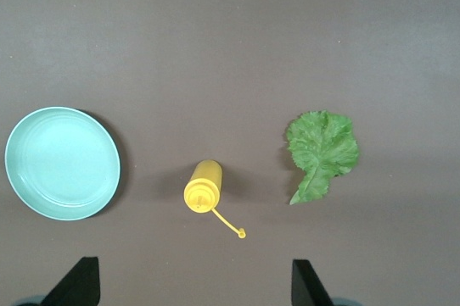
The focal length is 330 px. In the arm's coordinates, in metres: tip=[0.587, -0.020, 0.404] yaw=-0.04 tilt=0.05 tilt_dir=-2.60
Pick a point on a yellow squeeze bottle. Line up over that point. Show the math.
Yellow squeeze bottle: at (202, 191)
Spot straight below the gripper: (221, 148)
Error right in the picture ≈ -0.021 m
Error up in the picture ≈ -0.035 m
Picture right, in the arm's axes = (cos(yaw), sin(yaw)) = (cos(-0.04), sin(-0.04)) = (0.999, -0.040)
Picture up, in the arm's axes = (-sin(yaw), cos(yaw)) = (0.040, 0.999)
Move = error right * picture right + error up * picture up = -0.021 * (0.999, -0.040) + (-0.035) * (0.040, 0.999) = (-0.022, -0.034) m
New position = tip + move = (0.587, -0.020) + (-0.022, -0.034) = (0.565, -0.054) m
Distance to move = sqrt((-0.022)^2 + (-0.034)^2) = 0.040 m
Lined up before moving (within 0.02 m)? 0.040 >= 0.02, so no
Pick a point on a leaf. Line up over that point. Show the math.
Leaf: at (324, 150)
Spot straight below the gripper: (221, 148)
Error right in the picture ≈ 0.174 m
Error up in the picture ≈ -0.003 m
Picture right, in the arm's axes = (cos(yaw), sin(yaw)) = (cos(-0.04), sin(-0.04)) = (0.999, -0.040)
Picture up, in the arm's axes = (-sin(yaw), cos(yaw)) = (0.040, 0.999)
Move = error right * picture right + error up * picture up = 0.174 * (0.999, -0.040) + (-0.003) * (0.040, 0.999) = (0.174, -0.010) m
New position = tip + move = (0.587, -0.020) + (0.174, -0.010) = (0.761, -0.030) m
Distance to move = sqrt(0.174^2 + (-0.010)^2) = 0.174 m
Lined up before moving (within 0.02 m)? 0.174 >= 0.02, so no
